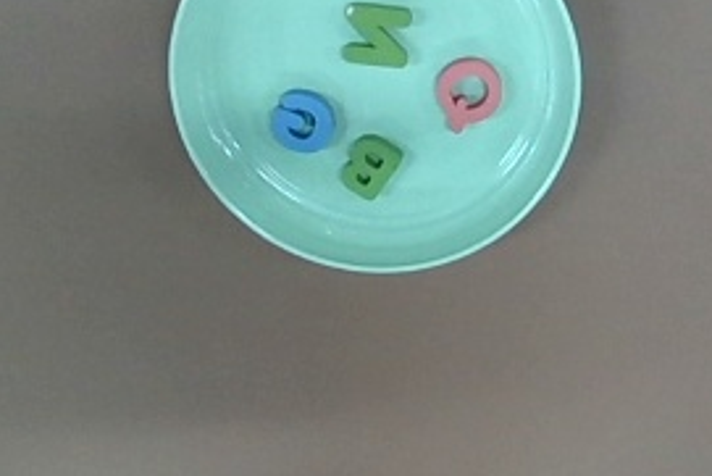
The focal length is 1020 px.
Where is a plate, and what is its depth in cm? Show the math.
Position in the image: (374, 59)
Edges: (169, 74), (579, 74)
Size in the image = 579 - 169 = 410 px
True size ≈ 19.8 cm
Depth = focal length · true size / size in the image = 1020 · 19.8 / 410 = 49.3 cm
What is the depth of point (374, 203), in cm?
53.3
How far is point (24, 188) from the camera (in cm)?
53.7
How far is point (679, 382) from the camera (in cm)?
57.5
